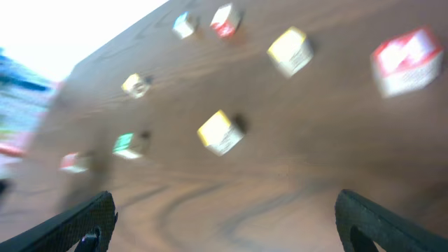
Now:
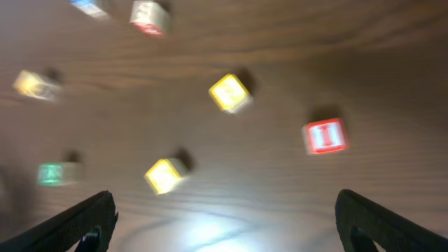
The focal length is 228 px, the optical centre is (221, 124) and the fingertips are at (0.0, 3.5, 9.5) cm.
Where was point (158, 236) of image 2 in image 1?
[200, 206]
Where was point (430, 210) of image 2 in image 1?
out of view
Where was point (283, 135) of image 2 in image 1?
[350, 80]
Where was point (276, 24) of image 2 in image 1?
out of view
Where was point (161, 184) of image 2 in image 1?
[211, 135]
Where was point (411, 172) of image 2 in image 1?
out of view
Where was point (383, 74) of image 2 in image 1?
out of view
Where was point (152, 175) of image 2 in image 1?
[203, 129]
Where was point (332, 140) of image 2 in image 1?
[413, 50]
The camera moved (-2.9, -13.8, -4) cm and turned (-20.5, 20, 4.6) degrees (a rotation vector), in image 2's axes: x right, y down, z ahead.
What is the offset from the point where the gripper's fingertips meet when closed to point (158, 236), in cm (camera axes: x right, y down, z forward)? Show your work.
In image 1: (200, 206)
Lens distortion: small
With the camera's turn undone = (200, 206) rotated by (20.5, -20, -4.6) degrees = (121, 129)
Shift in y = 129 - 236 = -107 px
Pixels from centre = 129 - 124 = 5 px
Depth = (focal length × move down - pixels from centre × move ahead) / shift = (228 × (-13.8) - 5 × (-4)) / (-107) = (-3146.4 - (-20)) / (-107) = -3126.4 / (-107) = 29.2 cm
Right of the camera = (x - centre x) × depth / focal length = (158 - 221) × 29.2 / 228 = -8.1 cm
Down from the camera = (y - centre y) × depth / focal length = (236 - 124) × 29.2 / 228 = 14.3 cm
From the fingertips = (right, down, depth) - fingertips = (-8.1, 14.3, 29.2) - (0.0, 3.5, 9.5) = (-8.1, 10.8, 19.7) cm
Between the fingers? no
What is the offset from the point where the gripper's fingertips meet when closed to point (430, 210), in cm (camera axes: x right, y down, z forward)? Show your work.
In image 1: out of view, so can't triangulate
Depth by eye ≈ 20.7 cm
Right of the camera = (x - centre x) × depth / focal length = (430 - 221) × 20.7 / 228 = 19.0 cm
Down from the camera = (y - centre y) × depth / focal length = (210 - 124) × 20.7 / 228 = 7.8 cm
From the fingertips = (right, down, depth) - fingertips = (19.0, 7.8, 20.7) - (0.0, 3.5, 9.5) = (19.0, 4.3, 11.2) cm
Between the fingers? no
